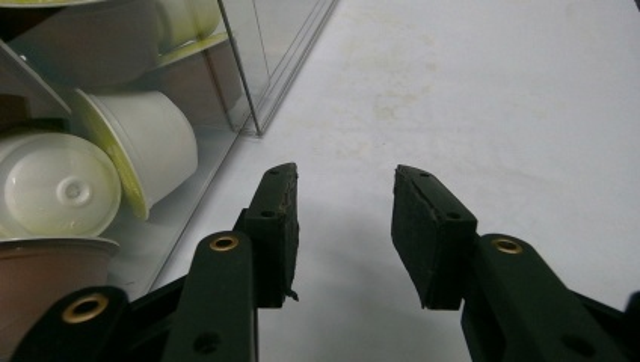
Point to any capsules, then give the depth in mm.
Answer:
column 142, row 144, 112 mm
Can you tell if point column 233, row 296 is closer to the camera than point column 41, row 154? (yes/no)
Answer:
Yes.
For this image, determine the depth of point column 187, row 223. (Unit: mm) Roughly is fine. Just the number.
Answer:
143
